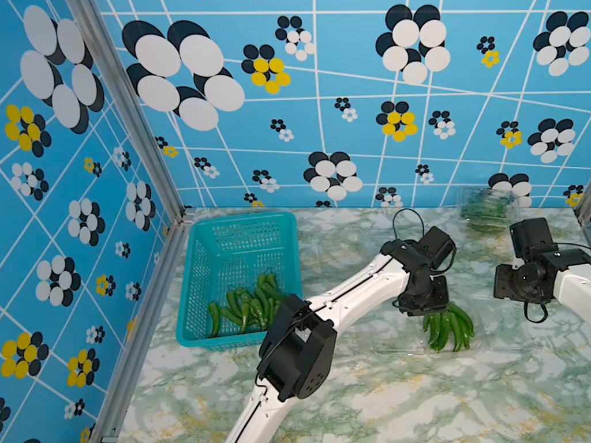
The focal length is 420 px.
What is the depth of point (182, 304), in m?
0.911
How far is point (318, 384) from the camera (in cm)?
61.6
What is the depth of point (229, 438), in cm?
64.0
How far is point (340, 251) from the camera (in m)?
1.135
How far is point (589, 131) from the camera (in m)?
1.066
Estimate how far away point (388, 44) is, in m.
0.908
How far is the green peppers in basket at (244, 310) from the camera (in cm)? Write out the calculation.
Physical size ≈ 17.2 cm
Edges: (211, 328), (278, 291)
Size in pixels = √((278 - 211)² + (328 - 291)²) = 77 px
Depth = focal length · physical size / size in pixels = 420 · 17.2 / 77 = 93.8 cm
